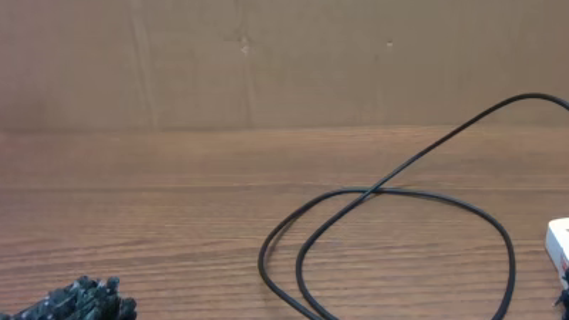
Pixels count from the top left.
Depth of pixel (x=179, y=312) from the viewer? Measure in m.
0.365 m from the camera.

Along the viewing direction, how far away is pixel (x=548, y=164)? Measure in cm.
Depth: 48.4 cm.

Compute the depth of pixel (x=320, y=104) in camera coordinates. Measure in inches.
Its depth is about 25.0 in.

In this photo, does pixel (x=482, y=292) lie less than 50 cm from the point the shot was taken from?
yep

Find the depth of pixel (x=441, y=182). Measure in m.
It's roughly 0.478 m from the lens.

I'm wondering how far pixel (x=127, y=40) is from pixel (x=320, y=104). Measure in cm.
Around 27.6 cm, point to point.

